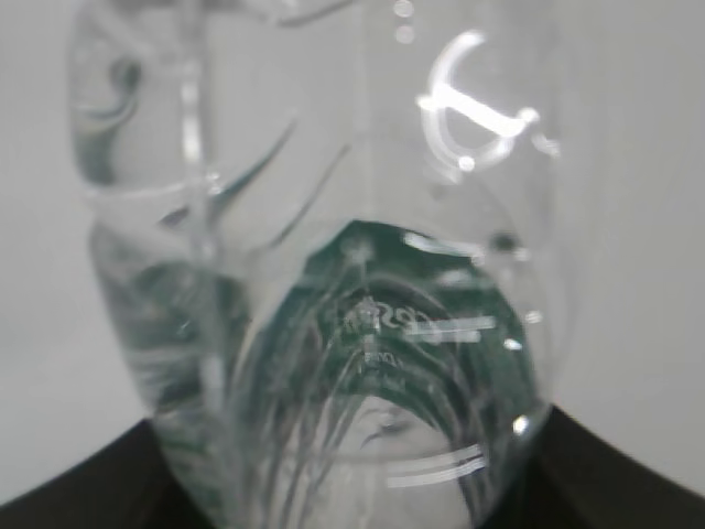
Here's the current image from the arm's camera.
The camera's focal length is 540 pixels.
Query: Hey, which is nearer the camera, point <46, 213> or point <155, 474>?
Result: It looks like point <155, 474> is nearer.
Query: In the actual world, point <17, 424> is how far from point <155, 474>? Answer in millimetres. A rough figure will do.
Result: Estimated: 214 millimetres.
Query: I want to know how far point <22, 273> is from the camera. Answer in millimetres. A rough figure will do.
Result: It's 235 millimetres away.
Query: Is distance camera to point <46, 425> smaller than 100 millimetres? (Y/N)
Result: N
